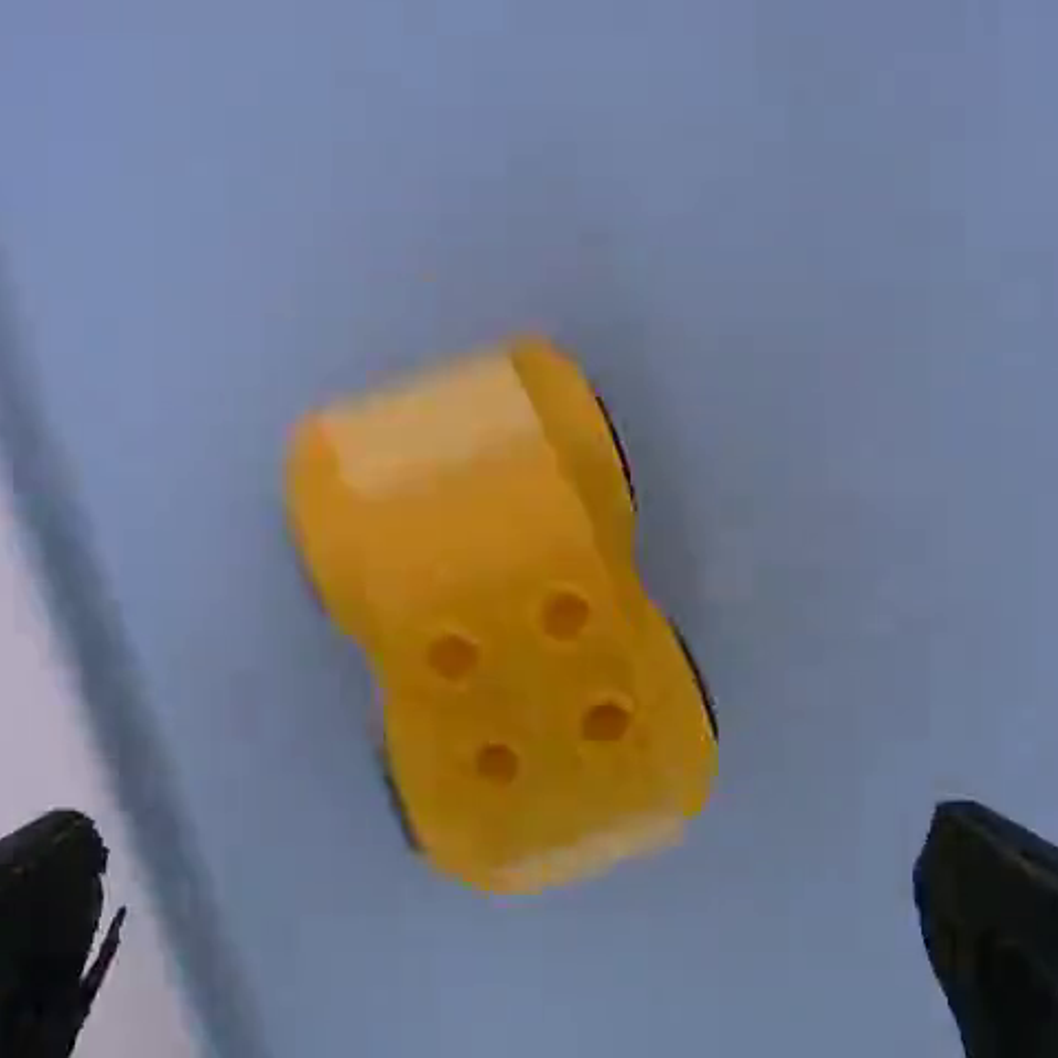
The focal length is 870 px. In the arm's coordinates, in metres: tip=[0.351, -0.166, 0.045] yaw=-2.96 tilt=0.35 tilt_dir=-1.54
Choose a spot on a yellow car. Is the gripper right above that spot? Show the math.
Yellow car: at (459, 497)
Going straight down, the gripper lands at: (495, 669)
Offset right in the image ≈ -0.005 m
Offset up in the image ≈ 0.039 m
Image right, in the arm's axes = (cos(yaw), sin(yaw)) = (cos(-2.96), sin(-2.96)) = (-0.984, -0.181)
Image up, in the arm's axes = (-sin(yaw), cos(yaw)) = (0.181, -0.984)
Move = offset right · image right + offset up · image up = -0.005 · (-0.984, -0.181) + 0.039 · (0.181, -0.984) = (0.012, -0.037) m
Goal = tip + move = (0.351, -0.166) + (0.012, -0.037) = (0.363, -0.203) m
Length of the move = √(0.012² + (-0.037)²) = 0.039 m
Lined up (within 0.02 m)? 0.039 ≥ 0.02, so no
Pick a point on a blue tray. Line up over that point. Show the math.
Blue tray: at (871, 258)
Going straight down, the gripper lands at: (495, 669)
Offset right in the image ≈ 0.075 m
Offset up in the image ≈ 0.080 m
Image right, in the arm's axes = (cos(yaw), sin(yaw)) = (cos(-2.96), sin(-2.96)) = (-0.984, -0.181)
Image up, in the arm's axes = (-sin(yaw), cos(yaw)) = (0.181, -0.984)
Move = offset right · image right + offset up · image up = 0.075 · (-0.984, -0.181) + 0.080 · (0.181, -0.984) = (-0.059, -0.092) m
Goal = tip + move = (0.351, -0.166) + (-0.059, -0.092) = (0.292, -0.258) m
Length of the move = √((-0.059)² + (-0.092)²) = 0.109 m
Lined up already (within 0.02 m)? 0.109 ≥ 0.02, so no
